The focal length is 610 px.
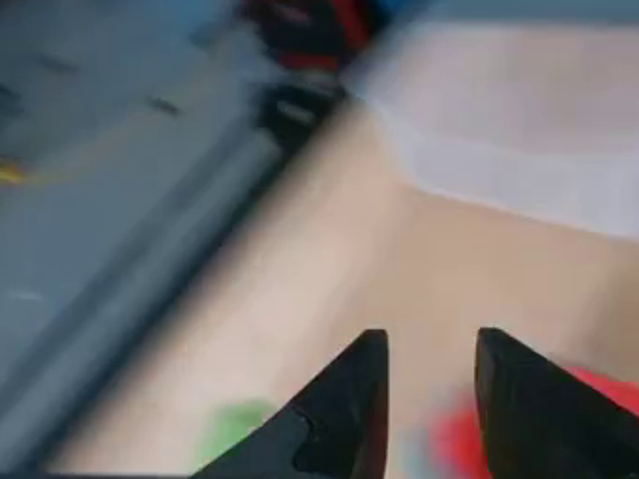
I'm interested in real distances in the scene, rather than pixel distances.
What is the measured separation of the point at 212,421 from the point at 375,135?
9.46 inches

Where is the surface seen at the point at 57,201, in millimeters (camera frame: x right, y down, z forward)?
(-1001, -147, 2426)

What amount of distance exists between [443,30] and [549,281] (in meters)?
0.291

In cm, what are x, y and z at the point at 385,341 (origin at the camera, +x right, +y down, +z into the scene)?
(1.1, 1.7, 10.0)

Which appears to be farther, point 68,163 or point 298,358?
point 68,163

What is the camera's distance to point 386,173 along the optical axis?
1.414 feet

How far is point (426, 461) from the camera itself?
282mm

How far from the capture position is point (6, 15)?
4.283 m

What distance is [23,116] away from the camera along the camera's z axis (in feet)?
10.233

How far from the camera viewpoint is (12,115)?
10.440ft

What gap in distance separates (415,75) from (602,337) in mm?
283

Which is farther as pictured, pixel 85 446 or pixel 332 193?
pixel 332 193

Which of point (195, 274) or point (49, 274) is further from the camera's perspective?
point (49, 274)

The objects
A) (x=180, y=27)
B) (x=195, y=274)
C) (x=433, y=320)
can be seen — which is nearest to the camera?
(x=433, y=320)

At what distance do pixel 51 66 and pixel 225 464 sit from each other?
3824mm

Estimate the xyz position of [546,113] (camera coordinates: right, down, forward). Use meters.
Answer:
(0.159, -0.088, 0.412)

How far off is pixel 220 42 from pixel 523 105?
8.807ft

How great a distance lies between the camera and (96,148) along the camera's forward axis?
261.2 cm

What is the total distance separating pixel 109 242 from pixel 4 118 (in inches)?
59.62

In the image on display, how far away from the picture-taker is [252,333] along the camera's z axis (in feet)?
1.237

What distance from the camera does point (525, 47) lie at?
0.470 metres

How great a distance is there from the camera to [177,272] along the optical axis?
0.422 metres

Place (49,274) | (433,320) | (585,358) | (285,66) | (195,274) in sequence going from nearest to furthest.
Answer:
(585,358), (433,320), (195,274), (49,274), (285,66)
